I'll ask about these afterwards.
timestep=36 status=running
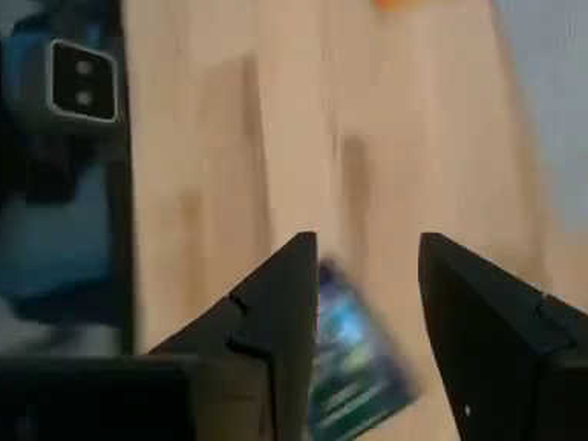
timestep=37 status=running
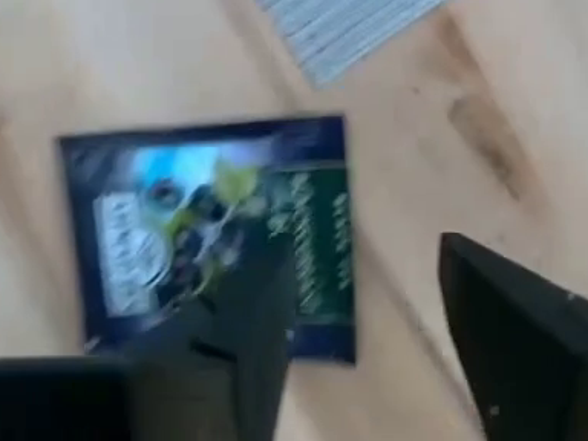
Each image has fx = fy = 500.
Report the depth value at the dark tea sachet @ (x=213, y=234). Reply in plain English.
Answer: Looking through the camera, the dark tea sachet @ (x=213, y=234) is about 135 millimeters away.
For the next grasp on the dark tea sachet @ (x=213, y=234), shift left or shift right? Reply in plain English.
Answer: To reach the dark tea sachet @ (x=213, y=234), the hand has to go left.
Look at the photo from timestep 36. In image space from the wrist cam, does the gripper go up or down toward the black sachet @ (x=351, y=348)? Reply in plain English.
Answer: In the gripper's camera frame, the direction toward the black sachet @ (x=351, y=348) is down.
